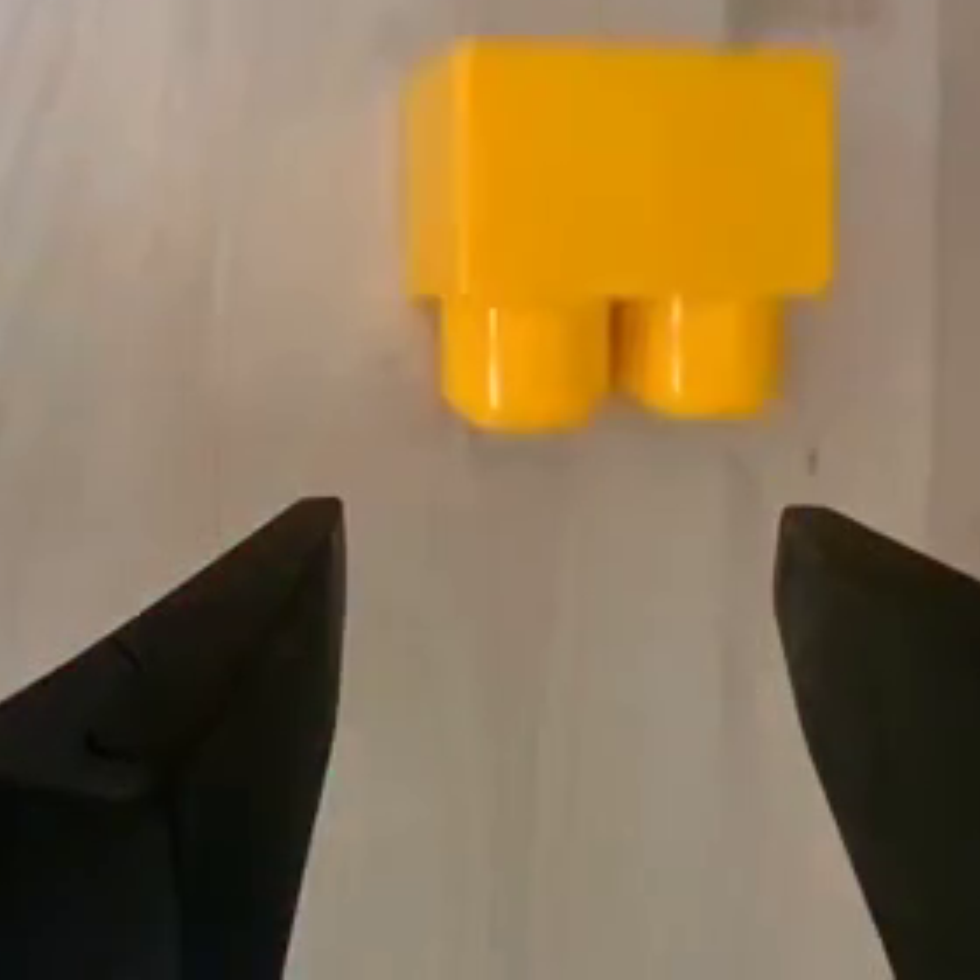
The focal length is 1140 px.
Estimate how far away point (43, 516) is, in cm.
17.9
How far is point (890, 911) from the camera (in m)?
0.08
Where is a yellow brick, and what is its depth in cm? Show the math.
Location: (624, 222)
Opposite edges: (619, 43), (619, 393)
Span in the image = 393 - 43 = 350 px
Real span ≈ 5.4 cm
Distance from the camera = focal length × real span / span in the image = 1140 × 5.4 / 350 = 17.6 cm
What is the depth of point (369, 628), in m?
0.20
